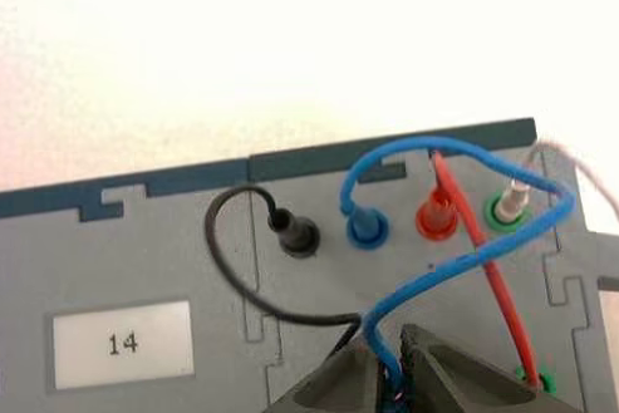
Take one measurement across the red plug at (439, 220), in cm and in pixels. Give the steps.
True size ~ 1.4 cm
Opposite edges: (423, 203), (452, 233)
Apparent size = sqrt((452 - 423)**2 + (233 - 203)**2) = 42 px
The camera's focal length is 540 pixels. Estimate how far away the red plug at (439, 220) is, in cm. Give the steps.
Distance from the camera = focal length * true size / apparent size = 540 * 1.4 / 42 = 18.0 cm
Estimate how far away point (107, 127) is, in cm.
28.6
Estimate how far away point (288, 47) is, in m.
0.272
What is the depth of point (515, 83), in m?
0.247
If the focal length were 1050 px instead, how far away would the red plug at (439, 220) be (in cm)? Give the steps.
Distance from the camera = focal length * true size / apparent size = 1050 * 1.4 / 42 = 35.0 cm
